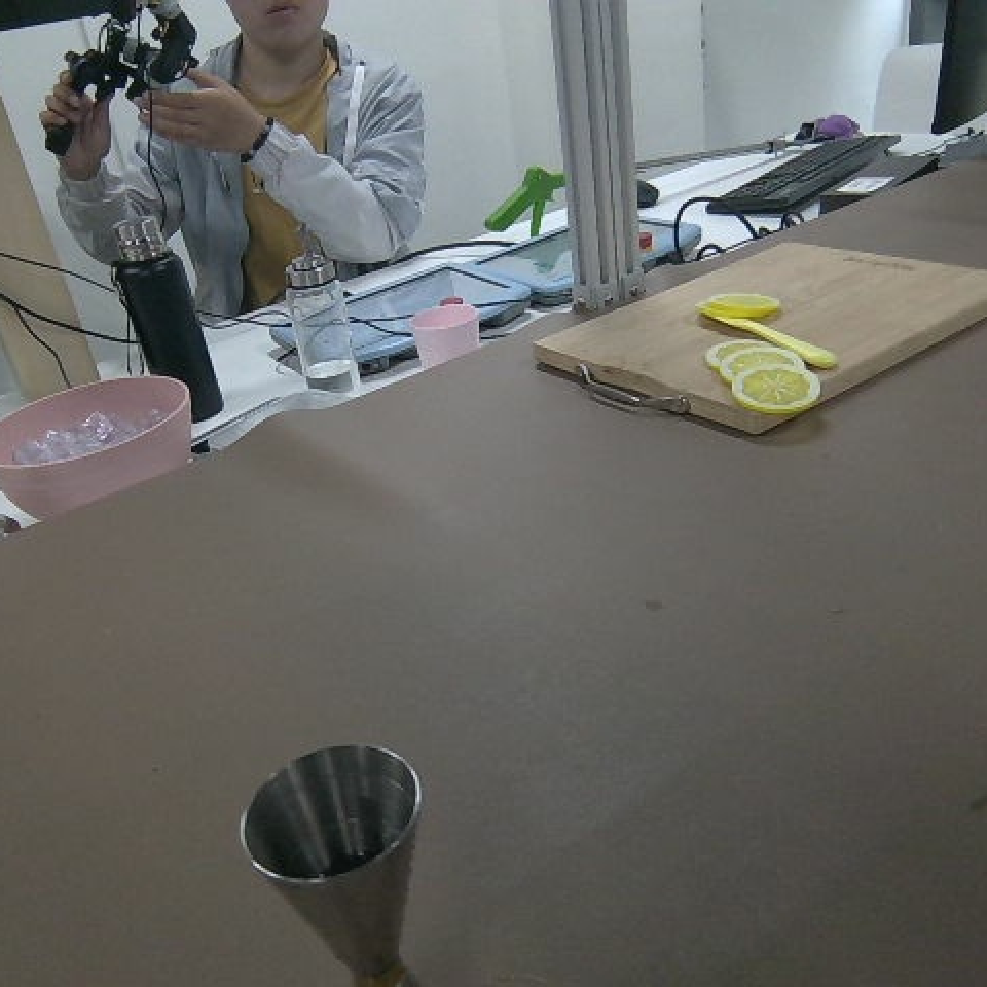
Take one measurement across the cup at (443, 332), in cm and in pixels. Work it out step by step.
True size ≈ 6.8 cm
Edge pixels: (417, 342), (477, 321)
Apparent size = sqrt((477 - 417)^2 + (342 - 321)^2) = 64 px
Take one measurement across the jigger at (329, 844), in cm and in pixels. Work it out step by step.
True size ≈ 5.0 cm
Edge pixels: (326, 943), (333, 748)
Apparent size = sqrt((333 - 326)^2 + (943 - 748)^2) = 195 px
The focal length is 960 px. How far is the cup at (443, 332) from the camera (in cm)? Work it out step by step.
Depth = focal length * true size / apparent size = 960 * 6.8 / 64 = 102.0 cm
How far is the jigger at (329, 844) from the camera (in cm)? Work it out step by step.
Depth = focal length * true size / apparent size = 960 * 5.0 / 195 = 24.6 cm
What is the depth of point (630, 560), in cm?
53.3
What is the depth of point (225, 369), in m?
1.253
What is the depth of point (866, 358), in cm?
67.8
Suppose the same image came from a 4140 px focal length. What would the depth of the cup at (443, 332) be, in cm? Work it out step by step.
Depth = focal length * true size / apparent size = 4140 * 6.8 / 64 = 439.9 cm
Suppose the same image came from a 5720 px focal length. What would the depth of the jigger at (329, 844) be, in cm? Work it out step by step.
Depth = focal length * true size / apparent size = 5720 * 5.0 / 195 = 146.7 cm
